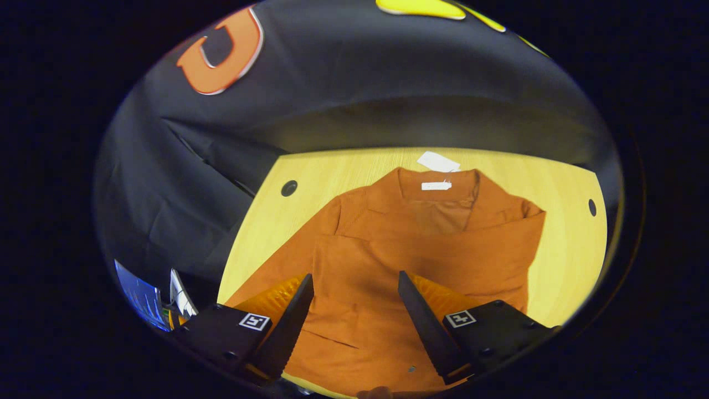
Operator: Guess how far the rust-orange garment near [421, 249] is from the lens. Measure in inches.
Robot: 10.2 inches
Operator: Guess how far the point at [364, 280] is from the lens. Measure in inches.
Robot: 9.9 inches
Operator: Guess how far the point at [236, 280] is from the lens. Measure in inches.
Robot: 14.1 inches
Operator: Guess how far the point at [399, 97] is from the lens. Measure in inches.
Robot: 9.7 inches
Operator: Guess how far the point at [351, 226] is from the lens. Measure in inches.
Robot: 12.8 inches
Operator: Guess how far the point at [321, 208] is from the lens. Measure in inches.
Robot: 15.5 inches
